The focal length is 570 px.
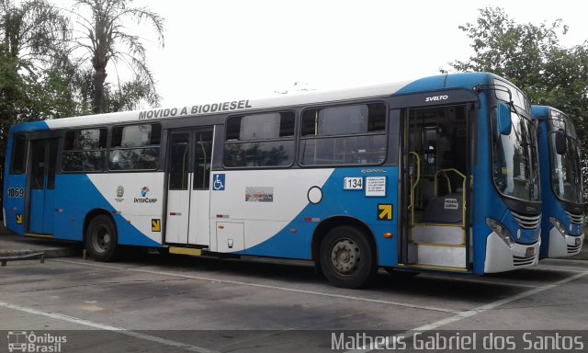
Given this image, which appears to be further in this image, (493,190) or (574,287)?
(574,287)

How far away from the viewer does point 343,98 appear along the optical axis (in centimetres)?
951

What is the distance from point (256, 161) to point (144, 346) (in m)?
5.11

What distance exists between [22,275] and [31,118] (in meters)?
8.20

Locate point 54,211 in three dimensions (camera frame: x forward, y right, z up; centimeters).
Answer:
(1382, -576, -85)

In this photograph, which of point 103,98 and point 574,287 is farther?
point 103,98

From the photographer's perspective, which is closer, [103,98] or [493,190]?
[493,190]

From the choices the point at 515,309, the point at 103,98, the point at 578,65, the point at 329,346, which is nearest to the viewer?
the point at 329,346

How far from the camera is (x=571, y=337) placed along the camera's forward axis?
20.3ft

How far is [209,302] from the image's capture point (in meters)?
8.22

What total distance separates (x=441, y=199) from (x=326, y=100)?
255 centimetres

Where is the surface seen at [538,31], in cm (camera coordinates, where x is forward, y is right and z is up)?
(1912, 815, 482)

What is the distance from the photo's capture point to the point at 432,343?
19.5ft

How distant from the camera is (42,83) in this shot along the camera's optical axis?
18109 mm

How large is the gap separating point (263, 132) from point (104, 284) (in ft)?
12.6

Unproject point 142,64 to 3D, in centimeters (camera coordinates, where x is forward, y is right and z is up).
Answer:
(2114, -556, 411)

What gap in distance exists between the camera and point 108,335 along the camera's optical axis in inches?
247

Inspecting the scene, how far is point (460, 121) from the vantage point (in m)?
8.66

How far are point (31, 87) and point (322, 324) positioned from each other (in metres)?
14.0

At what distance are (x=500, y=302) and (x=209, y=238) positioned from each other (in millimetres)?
5383

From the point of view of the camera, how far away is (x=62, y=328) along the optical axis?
6.54 m

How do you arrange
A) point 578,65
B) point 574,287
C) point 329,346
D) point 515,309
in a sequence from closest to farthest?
point 329,346
point 515,309
point 574,287
point 578,65

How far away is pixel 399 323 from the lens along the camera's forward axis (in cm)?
691
